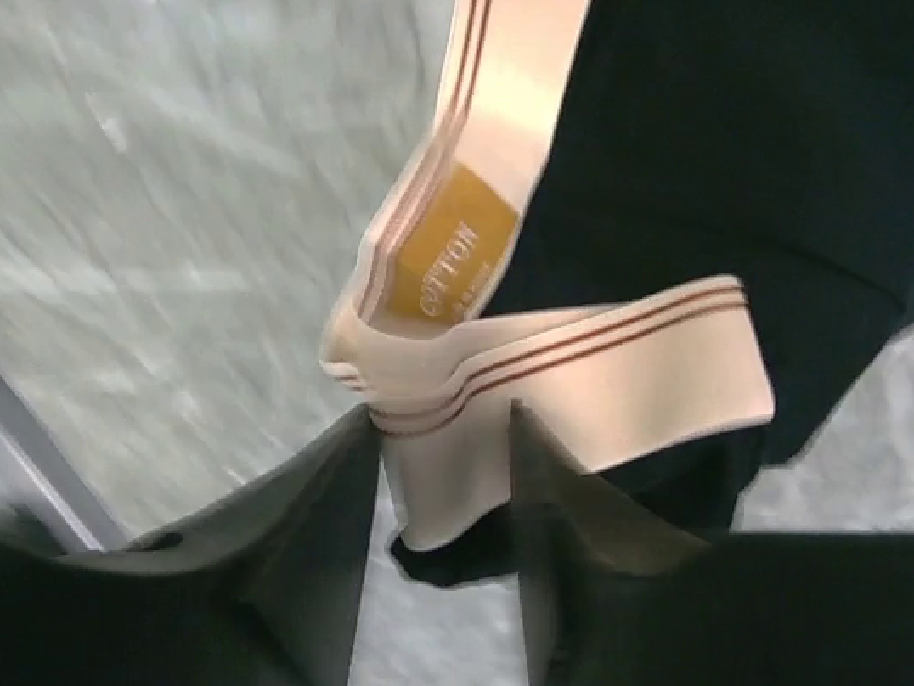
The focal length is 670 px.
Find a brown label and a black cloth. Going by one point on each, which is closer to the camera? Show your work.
Brown label: at (445, 262), depth ≈ 16.0 cm
Black cloth: at (778, 123), depth ≈ 19.3 cm
Comparison: 16.0 < 19.3
Answer: brown label
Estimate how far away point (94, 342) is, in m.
0.216
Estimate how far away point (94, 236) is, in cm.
20.2
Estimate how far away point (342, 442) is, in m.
0.117
